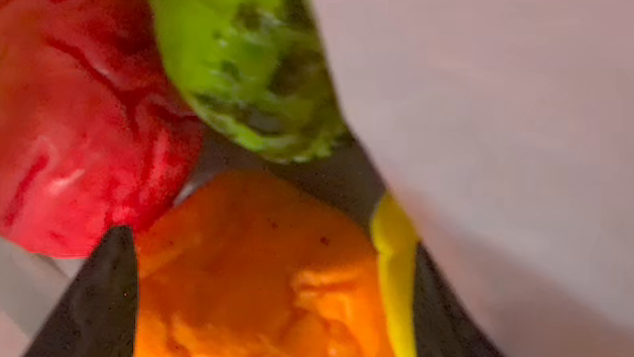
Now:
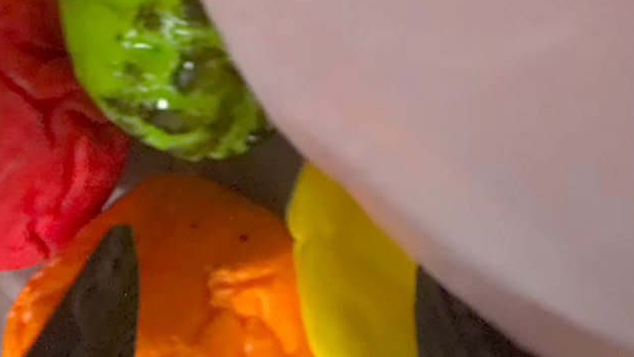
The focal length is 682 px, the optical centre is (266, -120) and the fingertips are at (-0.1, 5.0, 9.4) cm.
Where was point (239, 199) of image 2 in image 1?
[316, 202]
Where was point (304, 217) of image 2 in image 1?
[390, 224]
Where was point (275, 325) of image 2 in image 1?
[356, 330]
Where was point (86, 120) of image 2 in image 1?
[167, 114]
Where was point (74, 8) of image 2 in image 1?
[167, 2]
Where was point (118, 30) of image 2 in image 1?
[216, 28]
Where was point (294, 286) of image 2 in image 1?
[377, 293]
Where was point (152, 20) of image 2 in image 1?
[252, 20]
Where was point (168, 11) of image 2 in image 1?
[269, 12]
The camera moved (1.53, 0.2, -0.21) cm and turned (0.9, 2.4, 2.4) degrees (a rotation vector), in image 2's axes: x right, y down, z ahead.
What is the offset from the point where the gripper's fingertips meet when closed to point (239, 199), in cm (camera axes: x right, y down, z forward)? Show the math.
Match in image 1: (316, 202)
Lens distortion: small
With the camera's turn undone = (316, 202) rotated by (-0.9, -2.4, -2.4) degrees = (301, 213)
Parallax in x = 301 - 239 = 62 px
Pixels from centre = 301 - 266 = 35 px
Depth = (focal length · move right - pixels from centre · move ahead) / parallax = (682 · 1.53 - 35 · (-0.21)) / 62 = (1043.46 - (-7.35)) / 62 = 1050.81 / 62 = 16.9 cm
Right of the camera ≈ -0.7 cm
Down from the camera ≈ 7.4 cm
Offset = (right, down, depth) - fingertips = (-0.7, 7.4, 16.9) - (-0.1, 5.0, 9.4) = (-0.6, 2.4, 7.5) cm
Is that point where the fingertips would close? no
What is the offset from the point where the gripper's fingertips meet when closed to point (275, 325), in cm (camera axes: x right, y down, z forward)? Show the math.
Match in image 1: (356, 330)
Lens distortion: small
With the camera's turn undone = (356, 330) rotated by (-0.9, -2.4, -2.4) degrees = (347, 340)
Parallax in x = 347 - 275 = 72 px
Pixels from centre = 347 - 266 = 81 px
Depth = (focal length · move right - pixels from centre · move ahead) / parallax = (682 · 1.53 - 81 · (-0.21)) / 72 = (1043.46 - (-17.01)) / 72 = 1060.47 / 72 = 14.7 cm
Right of the camera ≈ 0.2 cm
Down from the camera ≈ 9.0 cm
Offset = (right, down, depth) - fingertips = (0.2, 9.0, 14.7) - (-0.1, 5.0, 9.4) = (0.3, 4.0, 5.3) cm
Is that point where the fingertips would close? no
